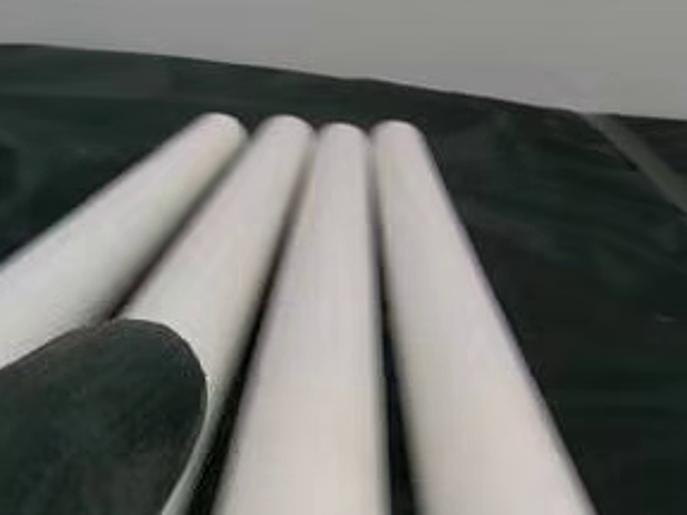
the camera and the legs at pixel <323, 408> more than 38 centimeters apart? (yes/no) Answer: No.
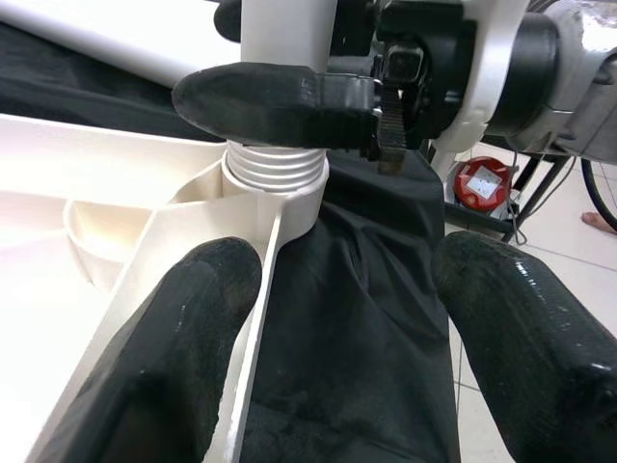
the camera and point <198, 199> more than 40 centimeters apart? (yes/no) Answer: No.
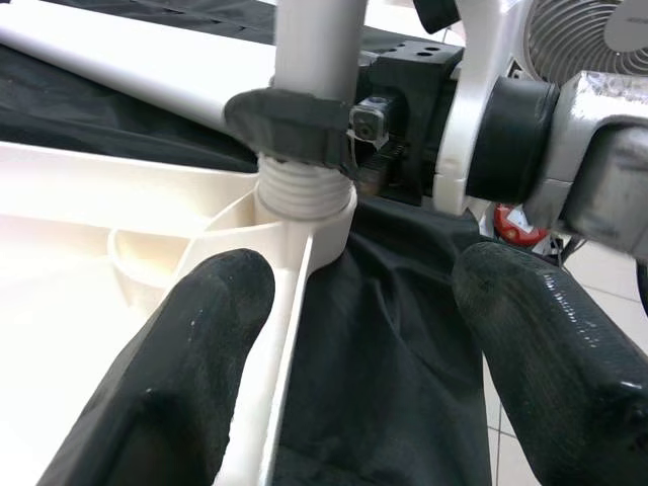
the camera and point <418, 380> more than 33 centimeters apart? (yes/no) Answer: No.
